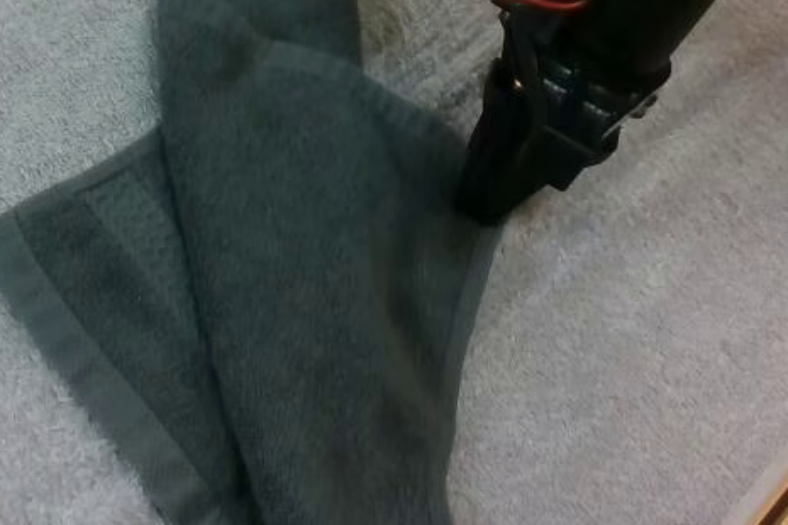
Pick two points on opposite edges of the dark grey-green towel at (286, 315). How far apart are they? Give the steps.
Real size ≈ 15.2 cm
Endpoints: (112, 438), (448, 203)
Apparent size = √((448 - 112)² + (438 - 203)²) = 410 px
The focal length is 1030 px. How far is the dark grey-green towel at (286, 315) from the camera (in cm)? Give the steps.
Distance from the camera = focal length · real size / apparent size = 1030 · 15.2 / 410 = 38.2 cm
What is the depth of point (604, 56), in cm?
31.9
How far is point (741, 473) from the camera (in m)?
0.357
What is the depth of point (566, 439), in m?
0.354
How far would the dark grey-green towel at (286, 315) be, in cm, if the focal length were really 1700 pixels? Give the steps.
Distance from the camera = focal length · real size / apparent size = 1700 · 15.2 / 410 = 63.0 cm
